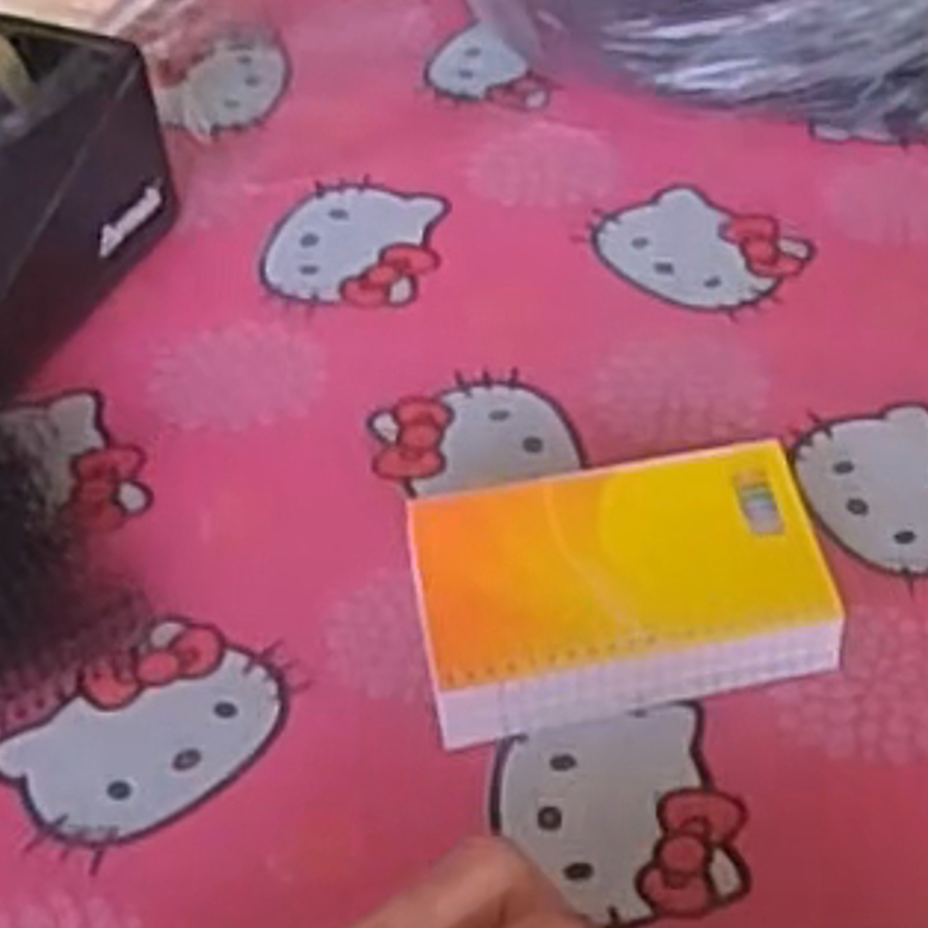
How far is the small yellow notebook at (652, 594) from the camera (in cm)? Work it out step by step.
Endpoints: (419, 628), (821, 549)
Real span ≈ 13.5 cm
Apparent span = √((821 - 419)² + (628 - 549)²) = 410 px
Focal length ≈ 1740 px
Distance from the camera = focal length · real span / apparent span = 1740 · 13.5 / 410 = 57.3 cm
